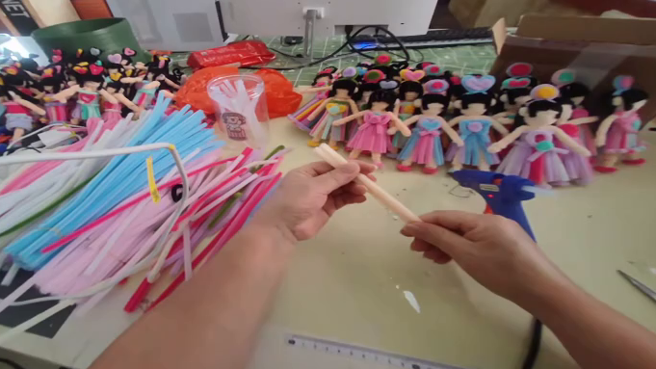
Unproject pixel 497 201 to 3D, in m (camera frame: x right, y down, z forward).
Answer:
(0.171, 0.020, 0.374)

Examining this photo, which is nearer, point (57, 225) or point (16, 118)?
point (57, 225)

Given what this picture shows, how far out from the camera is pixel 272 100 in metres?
0.539

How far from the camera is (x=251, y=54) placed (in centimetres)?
74.7

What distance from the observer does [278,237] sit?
0.283 metres

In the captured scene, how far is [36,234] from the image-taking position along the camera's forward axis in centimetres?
25.8

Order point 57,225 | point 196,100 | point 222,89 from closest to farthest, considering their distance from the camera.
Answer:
point 57,225, point 222,89, point 196,100

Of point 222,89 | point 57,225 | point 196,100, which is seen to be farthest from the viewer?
point 196,100

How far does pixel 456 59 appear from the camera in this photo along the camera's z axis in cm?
80.5

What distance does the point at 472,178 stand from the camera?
404mm

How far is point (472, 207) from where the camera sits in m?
0.434

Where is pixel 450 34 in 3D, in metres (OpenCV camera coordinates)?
(0.353, -0.581, 0.900)

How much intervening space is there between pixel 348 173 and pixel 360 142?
16.7cm

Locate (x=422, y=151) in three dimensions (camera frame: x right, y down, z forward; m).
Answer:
(0.126, -0.065, 0.458)

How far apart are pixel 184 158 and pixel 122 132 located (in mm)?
131

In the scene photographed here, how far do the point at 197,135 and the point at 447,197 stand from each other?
0.358m

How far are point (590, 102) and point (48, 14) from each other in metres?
4.188

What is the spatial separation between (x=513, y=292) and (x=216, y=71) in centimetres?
62.6

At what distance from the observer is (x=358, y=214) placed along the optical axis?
418 millimetres

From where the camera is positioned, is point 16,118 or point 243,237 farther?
point 16,118

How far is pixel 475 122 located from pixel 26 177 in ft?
1.964

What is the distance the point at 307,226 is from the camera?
0.300m

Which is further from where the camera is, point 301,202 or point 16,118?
point 16,118
